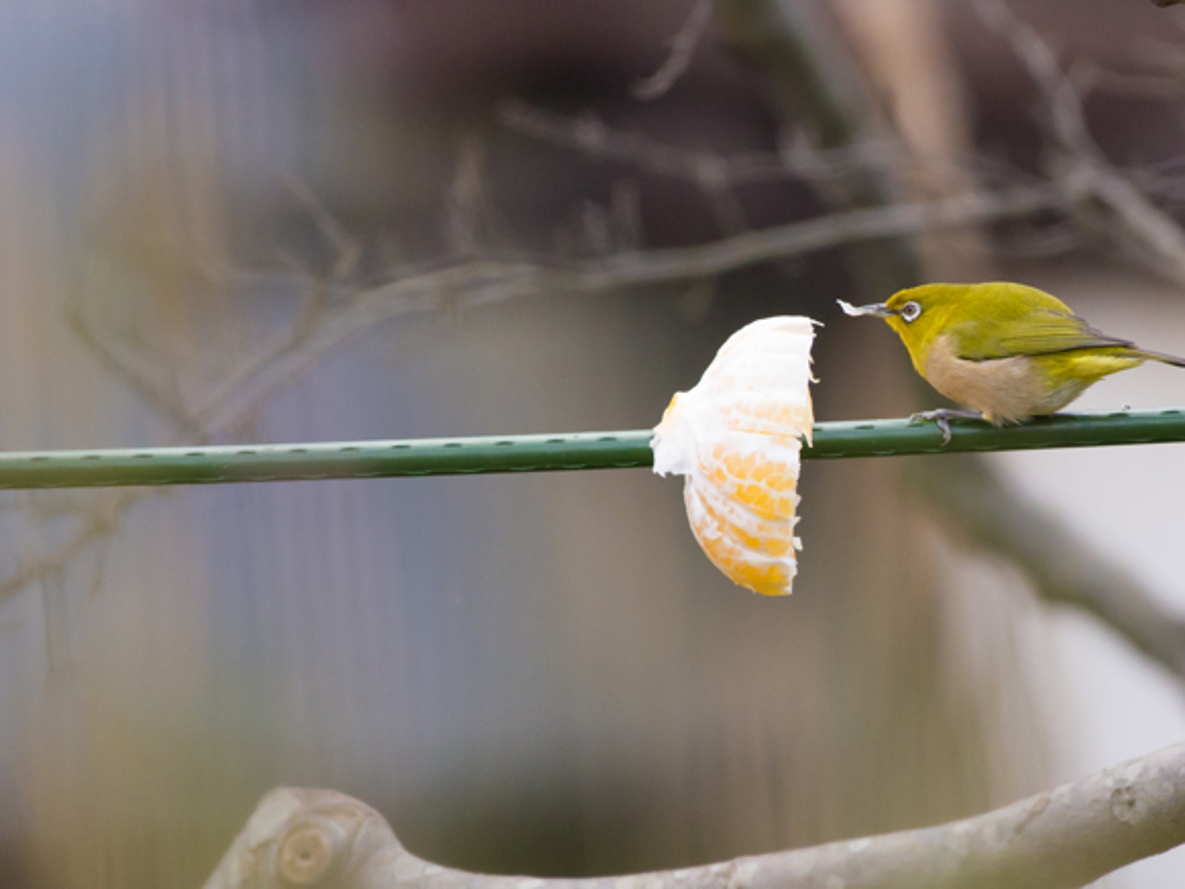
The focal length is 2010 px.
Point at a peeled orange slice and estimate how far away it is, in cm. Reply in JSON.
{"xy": [744, 452], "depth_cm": 51.9}
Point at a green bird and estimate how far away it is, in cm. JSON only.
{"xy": [1000, 350], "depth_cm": 61.6}
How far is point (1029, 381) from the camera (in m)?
0.611
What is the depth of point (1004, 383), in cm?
61.0
